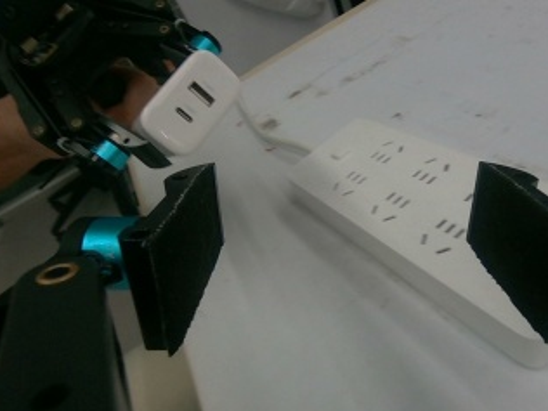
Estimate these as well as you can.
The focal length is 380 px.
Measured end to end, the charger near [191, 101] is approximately 5 centimeters.
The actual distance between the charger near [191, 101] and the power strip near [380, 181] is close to 14 centimeters.
